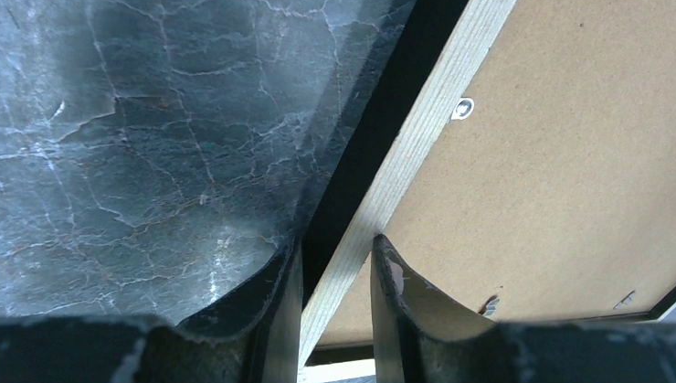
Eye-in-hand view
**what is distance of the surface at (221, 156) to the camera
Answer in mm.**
118 millimeters

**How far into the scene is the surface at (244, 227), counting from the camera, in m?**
0.137 meters

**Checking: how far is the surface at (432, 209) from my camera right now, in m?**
0.160 meters

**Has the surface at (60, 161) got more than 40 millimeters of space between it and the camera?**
yes

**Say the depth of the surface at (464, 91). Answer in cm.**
12.0 centimeters

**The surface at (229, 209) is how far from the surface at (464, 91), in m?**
0.083 meters

